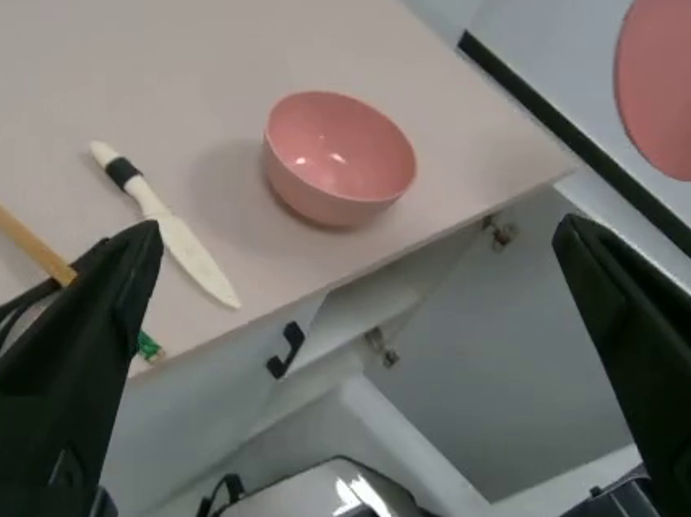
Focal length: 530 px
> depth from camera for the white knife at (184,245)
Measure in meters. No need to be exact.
~0.44m.
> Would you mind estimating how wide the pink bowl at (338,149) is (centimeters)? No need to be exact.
~14cm.
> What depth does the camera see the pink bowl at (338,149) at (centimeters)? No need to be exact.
~55cm.
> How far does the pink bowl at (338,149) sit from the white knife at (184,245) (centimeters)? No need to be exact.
~20cm.
